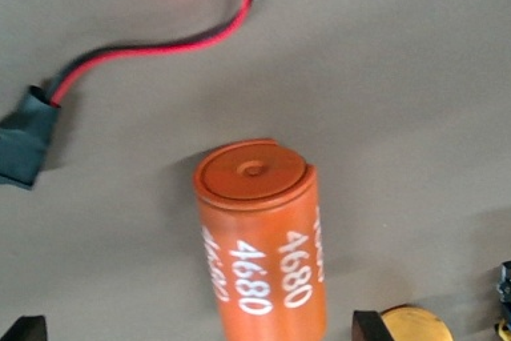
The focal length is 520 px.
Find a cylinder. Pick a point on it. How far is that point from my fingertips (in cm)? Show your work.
Where the fingertips would meet: at (203, 324), depth: about 16.4 cm
Cylinder: at (261, 251), depth: about 18.0 cm
Forward = object depth - fingertip depth = 18.0 - 16.4 = 1.6 cm
Right of the fingertips: about 1.9 cm
Down from the fingertips: about -2.0 cm
Distance = sqrt(forward^2 + right^2 + down^2) = sqrt(1.6^2 + 1.9^2 + (-2.0)^2) = 3.2 cm
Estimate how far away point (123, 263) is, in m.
0.226
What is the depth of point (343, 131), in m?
0.211
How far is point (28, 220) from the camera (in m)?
0.211
